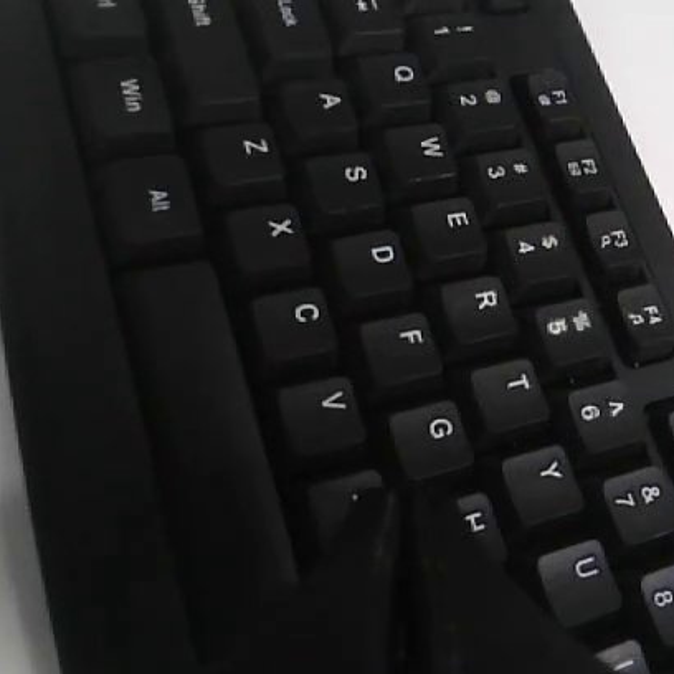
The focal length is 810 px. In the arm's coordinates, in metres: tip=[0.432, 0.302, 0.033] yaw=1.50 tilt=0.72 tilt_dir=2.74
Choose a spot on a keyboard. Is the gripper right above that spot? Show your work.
Keyboard: pixel (326, 248)
Where the gripper would land: (360, 599)
Gap right in the image ~ -0.008 m
Gap up in the image ~ 0.069 m
Image right, in the arm's axes = (cos(yaw), sin(yaw)) = (cos(1.50), sin(1.50)) = (0.071, 0.997)
Image up, in the arm's axes = (-sin(yaw), cos(yaw)) = (-0.997, 0.071)
Move = gap right * image right + gap up * image up = -0.008 * (0.071, 0.997) + 0.069 * (-0.997, 0.071) = (-0.069, -0.003) m
Target = tip + move = (0.432, 0.302) + (-0.069, -0.003) = (0.363, 0.299) m
Length of the move = sqrt((-0.069)**2 + (-0.003)**2) = 0.069 m
Lined up (within 0.02 m)? 0.069 >= 0.02, so no
